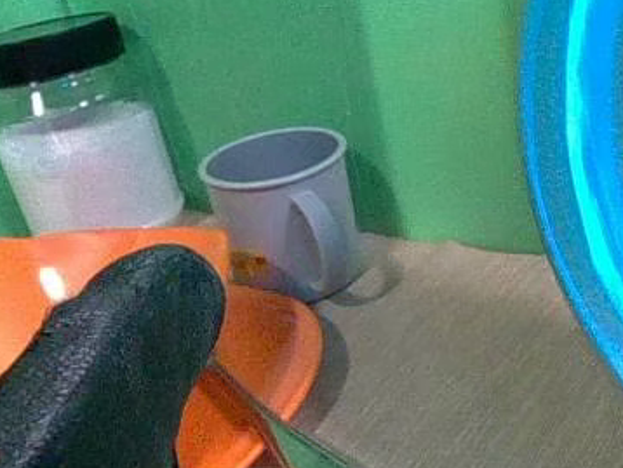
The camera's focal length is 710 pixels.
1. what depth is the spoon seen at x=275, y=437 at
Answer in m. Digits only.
0.292
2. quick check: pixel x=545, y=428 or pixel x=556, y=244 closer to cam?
pixel x=556, y=244
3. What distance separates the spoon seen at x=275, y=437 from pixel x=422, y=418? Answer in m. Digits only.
0.064
